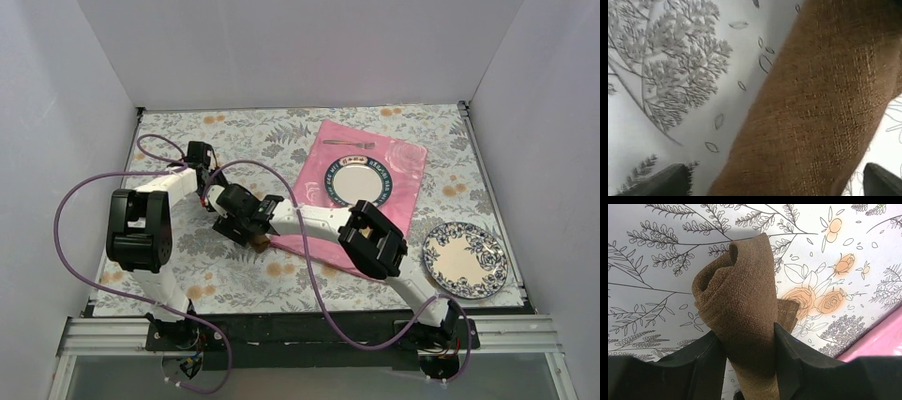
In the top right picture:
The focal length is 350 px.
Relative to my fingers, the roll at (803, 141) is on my right.
